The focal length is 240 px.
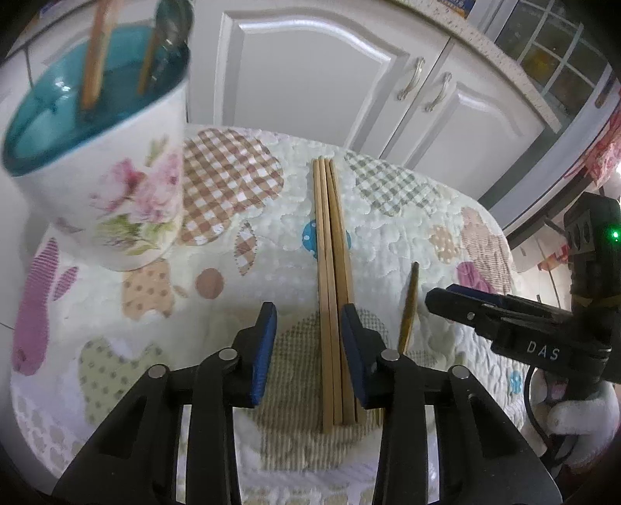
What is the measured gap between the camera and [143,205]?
101mm

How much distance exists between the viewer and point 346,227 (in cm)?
20.4

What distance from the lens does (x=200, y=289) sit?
0.15 meters

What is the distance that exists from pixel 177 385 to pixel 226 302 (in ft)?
0.28

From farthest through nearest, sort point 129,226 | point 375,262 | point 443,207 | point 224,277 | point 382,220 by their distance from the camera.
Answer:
point 443,207, point 382,220, point 375,262, point 224,277, point 129,226

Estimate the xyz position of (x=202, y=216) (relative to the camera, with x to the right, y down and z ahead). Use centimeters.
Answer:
(-8.2, -2.9, 17.4)

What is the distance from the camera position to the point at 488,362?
0.568 feet

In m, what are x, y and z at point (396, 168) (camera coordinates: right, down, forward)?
(0.110, -0.106, 0.270)

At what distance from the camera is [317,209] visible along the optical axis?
0.662 ft

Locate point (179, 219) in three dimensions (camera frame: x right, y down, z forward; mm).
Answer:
(-93, -25, 156)

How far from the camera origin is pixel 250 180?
0.668ft

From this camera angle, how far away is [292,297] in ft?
0.53

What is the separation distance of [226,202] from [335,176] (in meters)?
0.11

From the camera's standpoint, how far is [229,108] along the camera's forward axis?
386 mm

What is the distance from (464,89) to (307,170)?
43.2 centimetres

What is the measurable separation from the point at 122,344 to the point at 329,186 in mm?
214

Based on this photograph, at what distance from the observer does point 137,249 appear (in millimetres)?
122

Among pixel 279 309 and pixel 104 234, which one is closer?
pixel 104 234

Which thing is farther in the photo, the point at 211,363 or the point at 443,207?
the point at 443,207

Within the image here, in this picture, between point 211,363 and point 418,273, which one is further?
point 418,273

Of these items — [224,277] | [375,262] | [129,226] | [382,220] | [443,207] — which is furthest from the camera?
[443,207]

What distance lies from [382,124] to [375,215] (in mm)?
335

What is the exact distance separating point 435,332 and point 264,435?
15.6 centimetres
